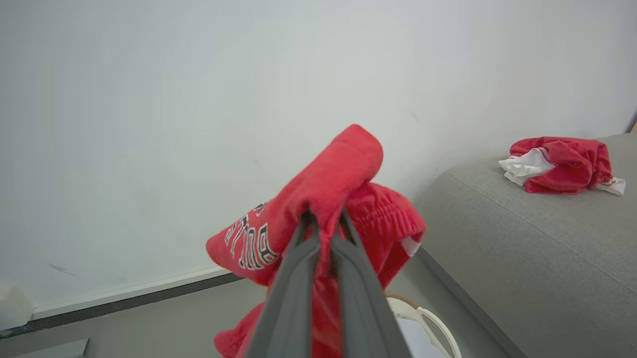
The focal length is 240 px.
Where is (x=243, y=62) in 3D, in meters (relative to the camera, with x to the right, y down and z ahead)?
(-0.142, -0.244, 0.455)

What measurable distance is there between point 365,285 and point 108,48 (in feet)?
1.770

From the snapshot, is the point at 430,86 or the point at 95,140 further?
the point at 430,86

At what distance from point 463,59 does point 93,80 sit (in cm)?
80.5

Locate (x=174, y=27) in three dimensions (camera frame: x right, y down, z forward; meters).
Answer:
(-0.240, -0.276, 0.394)

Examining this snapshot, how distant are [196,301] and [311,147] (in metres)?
0.518

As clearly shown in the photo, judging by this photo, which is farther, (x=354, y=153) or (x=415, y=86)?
(x=415, y=86)

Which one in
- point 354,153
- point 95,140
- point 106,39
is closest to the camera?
point 354,153

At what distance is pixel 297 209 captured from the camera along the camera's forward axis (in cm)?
9.2

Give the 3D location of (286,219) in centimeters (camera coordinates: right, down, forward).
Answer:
(-1.3, 1.2, 10.1)

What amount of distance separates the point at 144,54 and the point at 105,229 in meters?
0.379

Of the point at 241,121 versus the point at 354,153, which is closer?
the point at 354,153

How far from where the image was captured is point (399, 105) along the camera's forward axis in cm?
61.7

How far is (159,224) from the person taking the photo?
1.814 ft

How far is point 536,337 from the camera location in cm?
42.1

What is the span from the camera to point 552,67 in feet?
2.401

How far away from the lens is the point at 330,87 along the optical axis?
535mm

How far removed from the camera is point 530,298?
42.3 cm

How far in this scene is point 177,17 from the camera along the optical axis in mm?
389

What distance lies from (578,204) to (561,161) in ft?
0.288

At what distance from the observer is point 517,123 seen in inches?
31.59

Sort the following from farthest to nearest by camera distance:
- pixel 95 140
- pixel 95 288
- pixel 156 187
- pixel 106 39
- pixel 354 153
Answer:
pixel 95 288 → pixel 156 187 → pixel 95 140 → pixel 106 39 → pixel 354 153

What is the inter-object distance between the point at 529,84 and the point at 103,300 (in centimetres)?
136.2
